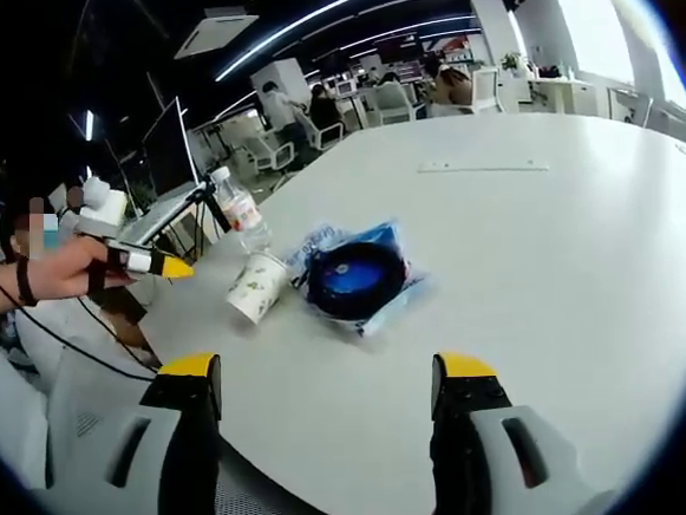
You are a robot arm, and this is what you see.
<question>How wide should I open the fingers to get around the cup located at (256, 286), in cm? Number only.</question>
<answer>5.5</answer>
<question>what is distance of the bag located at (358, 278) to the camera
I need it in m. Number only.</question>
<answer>0.283</answer>
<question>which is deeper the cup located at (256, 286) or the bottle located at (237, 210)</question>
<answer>bottle</answer>
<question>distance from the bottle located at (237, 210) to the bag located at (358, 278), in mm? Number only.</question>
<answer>234</answer>
